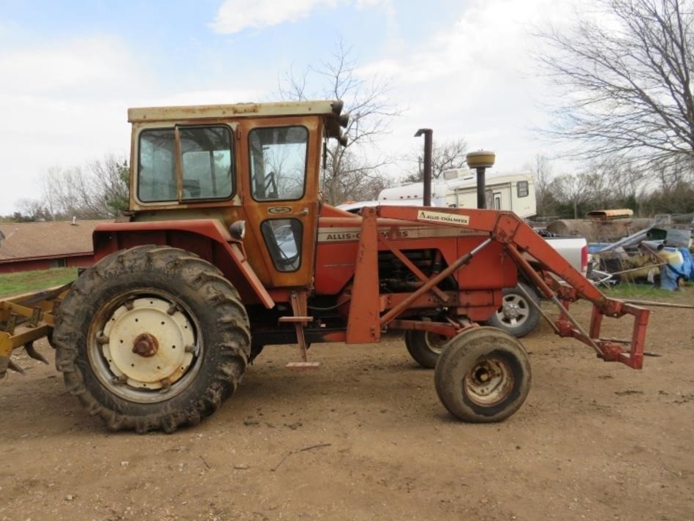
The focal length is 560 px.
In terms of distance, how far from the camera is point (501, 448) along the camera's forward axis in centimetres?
365

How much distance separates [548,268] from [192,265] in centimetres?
276

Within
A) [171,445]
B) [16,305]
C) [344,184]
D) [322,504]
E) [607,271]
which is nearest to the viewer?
[322,504]

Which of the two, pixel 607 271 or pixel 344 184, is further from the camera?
pixel 344 184

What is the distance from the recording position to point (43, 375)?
5.75 m

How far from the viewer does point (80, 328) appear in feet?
12.8

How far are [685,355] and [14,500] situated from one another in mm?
6155

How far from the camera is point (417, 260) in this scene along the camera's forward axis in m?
5.03

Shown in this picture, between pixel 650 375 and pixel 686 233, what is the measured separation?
8.14 metres

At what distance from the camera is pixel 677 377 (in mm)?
5143

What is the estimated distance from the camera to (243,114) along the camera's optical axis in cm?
435

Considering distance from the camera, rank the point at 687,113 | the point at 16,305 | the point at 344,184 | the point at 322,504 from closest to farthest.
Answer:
the point at 322,504
the point at 16,305
the point at 687,113
the point at 344,184

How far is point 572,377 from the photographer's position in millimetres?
5210

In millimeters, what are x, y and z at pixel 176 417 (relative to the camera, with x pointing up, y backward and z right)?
(-1094, -3927, -1188)

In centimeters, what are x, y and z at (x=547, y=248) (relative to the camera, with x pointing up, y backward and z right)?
(10, -449, 160)

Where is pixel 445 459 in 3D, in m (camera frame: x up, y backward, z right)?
(-1.24, -3.50, 0.62)

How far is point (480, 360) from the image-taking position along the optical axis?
13.4 feet

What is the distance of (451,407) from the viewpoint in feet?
13.3

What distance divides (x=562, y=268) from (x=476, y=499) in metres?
2.16

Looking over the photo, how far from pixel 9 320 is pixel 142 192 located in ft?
4.85

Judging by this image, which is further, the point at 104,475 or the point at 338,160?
the point at 338,160

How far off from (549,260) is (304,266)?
6.45ft

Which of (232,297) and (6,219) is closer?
(232,297)
